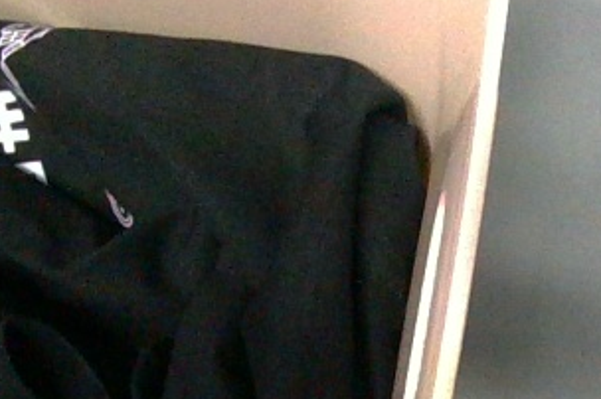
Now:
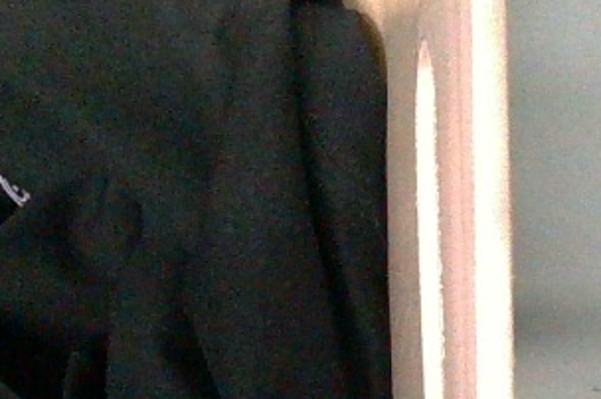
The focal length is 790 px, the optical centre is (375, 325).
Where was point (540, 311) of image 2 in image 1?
[541, 353]
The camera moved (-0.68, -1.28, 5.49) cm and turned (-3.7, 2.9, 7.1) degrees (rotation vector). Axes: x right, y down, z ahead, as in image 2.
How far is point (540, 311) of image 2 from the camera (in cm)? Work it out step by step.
In image 1: (541, 353)
Lens distortion: small
With the camera's turn undone = (541, 353) rotated by (3.7, -2.9, -7.1) degrees = (499, 284)
Shift in x = 499 - 540 = -41 px
Pixels from centre = 499 - 375 = 124 px
Depth = (focal length × move right - pixels from centre × move ahead) / shift = (790 × (-0.68) - 124 × 5.49) / (-41) = (-537.2 - 680.76) / (-41) = -1217.96 / (-41) = 29.7 cm
